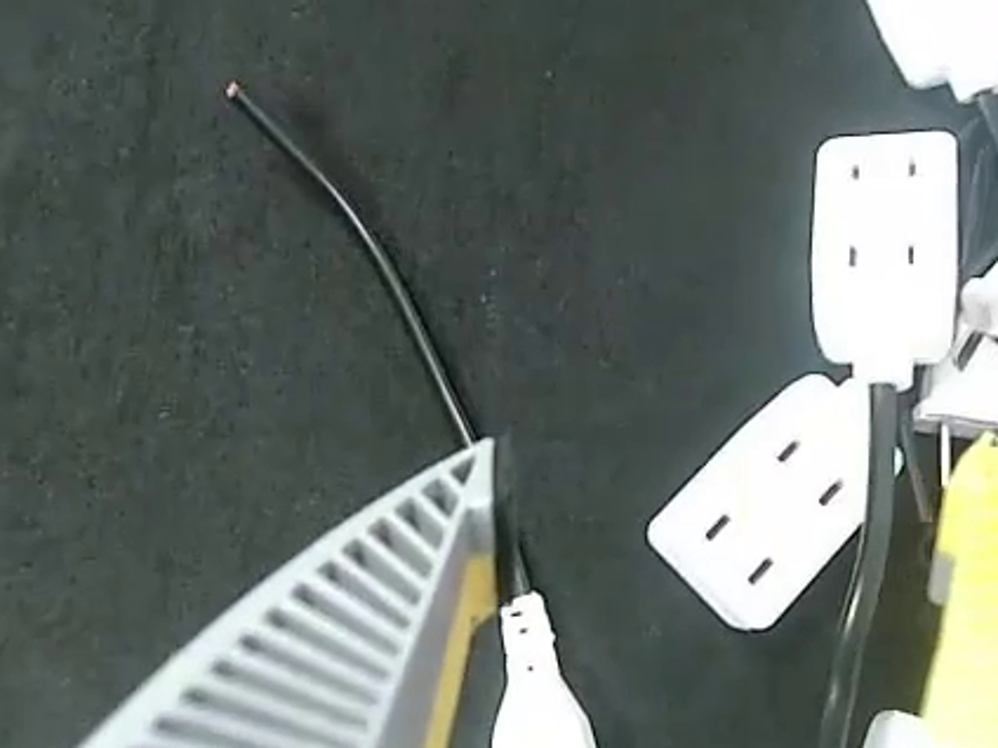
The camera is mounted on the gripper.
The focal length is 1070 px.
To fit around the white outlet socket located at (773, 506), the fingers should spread 1.2in.
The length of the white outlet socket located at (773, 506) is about 2.0in.
